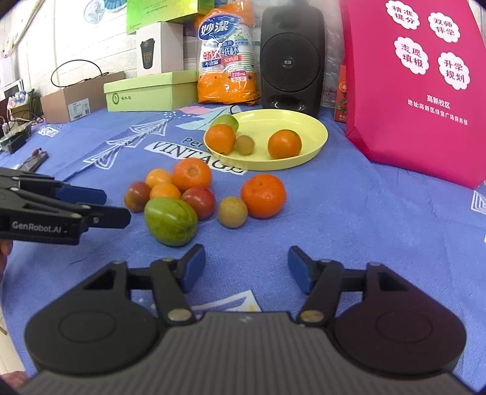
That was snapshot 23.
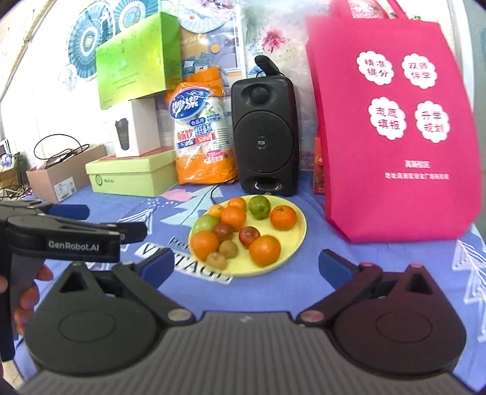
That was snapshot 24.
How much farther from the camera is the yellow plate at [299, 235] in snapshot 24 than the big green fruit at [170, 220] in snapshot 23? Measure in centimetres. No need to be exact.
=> 18cm
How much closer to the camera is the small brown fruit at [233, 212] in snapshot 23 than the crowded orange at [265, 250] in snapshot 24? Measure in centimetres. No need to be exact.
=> 10cm
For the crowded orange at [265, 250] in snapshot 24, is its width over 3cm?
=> Yep
